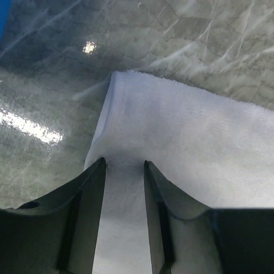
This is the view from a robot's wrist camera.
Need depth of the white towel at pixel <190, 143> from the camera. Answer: around 0.152 m
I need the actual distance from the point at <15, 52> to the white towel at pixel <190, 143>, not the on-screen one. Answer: around 0.121 m
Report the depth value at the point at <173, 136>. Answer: around 0.149 m
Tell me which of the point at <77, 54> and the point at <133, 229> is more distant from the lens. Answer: the point at <133, 229>
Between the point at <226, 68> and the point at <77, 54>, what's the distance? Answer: around 0.095 m
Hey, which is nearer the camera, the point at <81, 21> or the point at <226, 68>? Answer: the point at <81, 21>
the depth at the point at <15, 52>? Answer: around 0.126 m
